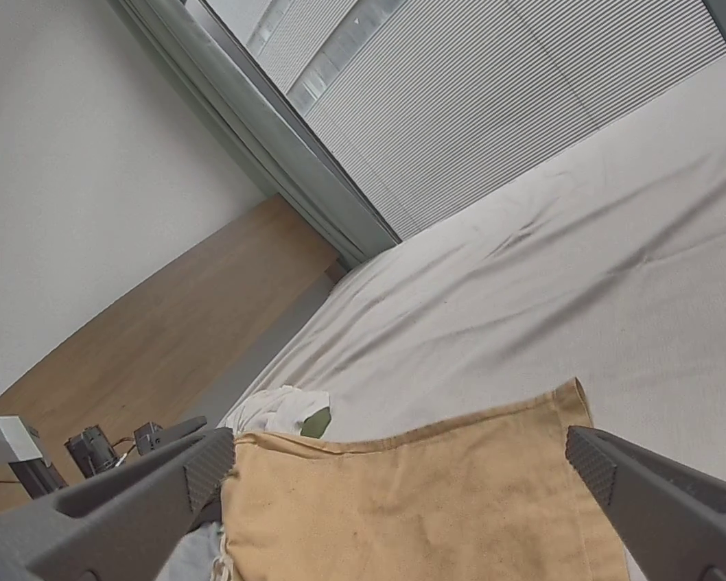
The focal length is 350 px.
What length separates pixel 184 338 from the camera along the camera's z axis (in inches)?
42.92

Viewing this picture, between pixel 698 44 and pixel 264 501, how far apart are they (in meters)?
1.351

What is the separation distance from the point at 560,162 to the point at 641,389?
72.7 centimetres

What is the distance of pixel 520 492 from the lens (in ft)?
0.748

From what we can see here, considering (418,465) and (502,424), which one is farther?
(418,465)

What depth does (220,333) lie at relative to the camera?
45.74 inches

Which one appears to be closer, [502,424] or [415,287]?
[502,424]

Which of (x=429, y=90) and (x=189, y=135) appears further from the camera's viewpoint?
(x=189, y=135)

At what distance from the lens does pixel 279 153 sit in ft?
4.310

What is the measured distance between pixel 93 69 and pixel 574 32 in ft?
6.115

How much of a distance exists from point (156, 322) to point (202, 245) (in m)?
0.330

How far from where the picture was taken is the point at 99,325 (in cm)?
95.2

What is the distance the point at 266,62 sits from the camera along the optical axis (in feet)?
4.301

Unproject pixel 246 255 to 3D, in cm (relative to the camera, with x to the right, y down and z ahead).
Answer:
(-44.2, -12.7, 132.1)

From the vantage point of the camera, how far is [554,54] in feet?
2.583

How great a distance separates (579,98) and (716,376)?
97.7cm

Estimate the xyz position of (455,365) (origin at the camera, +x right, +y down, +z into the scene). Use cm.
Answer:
(11.3, 9.4, 42.8)

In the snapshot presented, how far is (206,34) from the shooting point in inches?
46.61

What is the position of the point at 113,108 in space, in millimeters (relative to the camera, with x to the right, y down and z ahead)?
(-1065, -725, 1213)

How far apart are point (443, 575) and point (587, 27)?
3.859ft

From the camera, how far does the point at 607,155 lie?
1.877 ft

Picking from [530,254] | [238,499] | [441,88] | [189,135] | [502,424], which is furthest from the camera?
[189,135]

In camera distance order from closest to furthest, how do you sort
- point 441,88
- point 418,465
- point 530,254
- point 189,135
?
point 418,465
point 530,254
point 441,88
point 189,135
